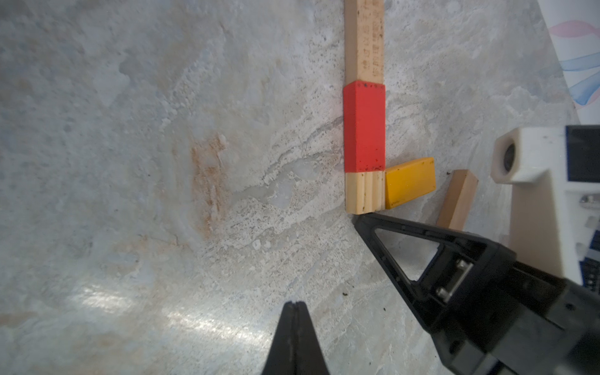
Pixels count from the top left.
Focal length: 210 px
Question: distance from camera to the red block at pixel (363, 127)? No need to be exact.
Answer: About 153mm.

Question: I'd like the distance from the camera to the short natural wood block at pixel (364, 192). No need to be exact.
Answer: About 158mm.

Question: Hey, which is nearer the camera, the yellow block at pixel (410, 181) or the long natural wood bar?
Answer: The long natural wood bar.

Question: Planning a pinch grasp on the short natural wood block at pixel (364, 192): how wide is it? No need to be exact.
Answer: About 32mm.

